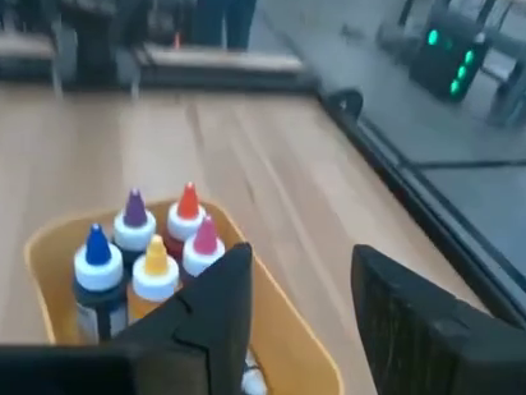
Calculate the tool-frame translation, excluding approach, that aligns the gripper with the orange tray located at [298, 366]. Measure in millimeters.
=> Right 11 millimeters; down 136 millimeters.
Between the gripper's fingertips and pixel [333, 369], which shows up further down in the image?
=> Pixel [333, 369].
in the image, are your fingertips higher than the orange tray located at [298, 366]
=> Yes.
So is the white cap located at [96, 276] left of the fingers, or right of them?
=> Left.
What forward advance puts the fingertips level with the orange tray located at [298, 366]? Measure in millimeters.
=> 114 millimeters.
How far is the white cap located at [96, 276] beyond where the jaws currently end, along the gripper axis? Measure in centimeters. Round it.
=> 11 centimeters.
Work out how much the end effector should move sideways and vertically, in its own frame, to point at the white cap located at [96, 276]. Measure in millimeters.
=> Left 109 millimeters; down 69 millimeters.
